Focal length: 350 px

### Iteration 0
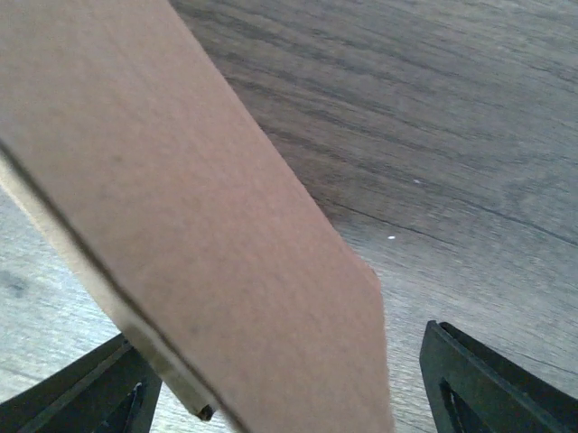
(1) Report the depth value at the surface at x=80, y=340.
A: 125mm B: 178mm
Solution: B: 178mm
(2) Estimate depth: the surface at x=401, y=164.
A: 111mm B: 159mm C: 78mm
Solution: B: 159mm
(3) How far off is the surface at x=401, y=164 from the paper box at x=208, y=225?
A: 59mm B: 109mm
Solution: B: 109mm
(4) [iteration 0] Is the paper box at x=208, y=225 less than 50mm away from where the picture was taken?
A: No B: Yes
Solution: A: No

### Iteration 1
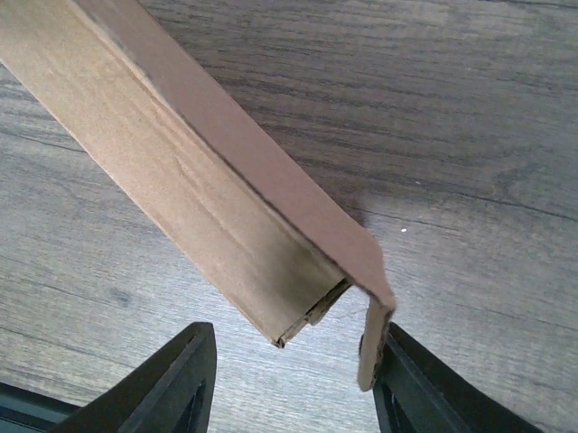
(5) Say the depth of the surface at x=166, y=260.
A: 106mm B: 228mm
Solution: B: 228mm
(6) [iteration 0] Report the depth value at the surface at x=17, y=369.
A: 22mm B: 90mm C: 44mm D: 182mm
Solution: D: 182mm
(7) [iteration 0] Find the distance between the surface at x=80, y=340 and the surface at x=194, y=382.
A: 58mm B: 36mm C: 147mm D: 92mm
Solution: C: 147mm
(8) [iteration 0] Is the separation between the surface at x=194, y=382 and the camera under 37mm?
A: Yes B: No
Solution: B: No
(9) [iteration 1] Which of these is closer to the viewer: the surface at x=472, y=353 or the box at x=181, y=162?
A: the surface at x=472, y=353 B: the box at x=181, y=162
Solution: B: the box at x=181, y=162
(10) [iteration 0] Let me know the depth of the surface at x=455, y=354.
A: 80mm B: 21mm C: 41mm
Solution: A: 80mm
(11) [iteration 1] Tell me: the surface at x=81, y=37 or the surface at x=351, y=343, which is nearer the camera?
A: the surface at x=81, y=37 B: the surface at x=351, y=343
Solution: A: the surface at x=81, y=37
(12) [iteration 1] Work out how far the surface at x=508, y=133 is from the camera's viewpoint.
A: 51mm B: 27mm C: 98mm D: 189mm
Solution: D: 189mm
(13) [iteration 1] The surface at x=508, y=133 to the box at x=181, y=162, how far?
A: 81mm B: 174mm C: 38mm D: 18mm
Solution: B: 174mm
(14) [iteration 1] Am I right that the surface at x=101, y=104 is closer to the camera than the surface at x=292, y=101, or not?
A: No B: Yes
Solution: B: Yes
